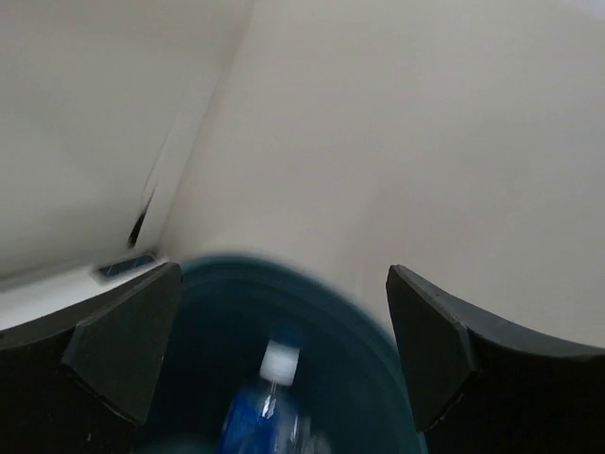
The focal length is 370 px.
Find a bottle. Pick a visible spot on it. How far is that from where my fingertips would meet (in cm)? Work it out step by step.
Where the fingertips would meet: at (281, 272), depth ≈ 14.9 cm
Bottle: at (261, 421), depth ≈ 30.4 cm
Forward = object depth − fingertip depth = 30.4 − 14.9 = 15.5 cm
Right of the fingertips ≈ -2.3 cm
Down from the fingertips ≈ 14.0 cm
Distance = √(forward² + right² + down²) = √(15.5² + (-2.3)² + 14.0²) = 21.0 cm
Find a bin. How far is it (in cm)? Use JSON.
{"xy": [278, 307], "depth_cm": 33.9}
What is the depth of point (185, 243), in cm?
66.7
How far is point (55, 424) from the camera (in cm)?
7.4
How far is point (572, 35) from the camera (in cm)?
34.3
